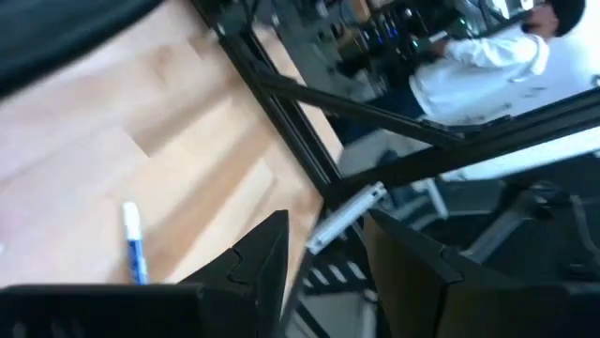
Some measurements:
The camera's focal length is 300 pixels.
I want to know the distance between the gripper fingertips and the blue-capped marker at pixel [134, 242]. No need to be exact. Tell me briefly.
My estimate: 205 millimeters.
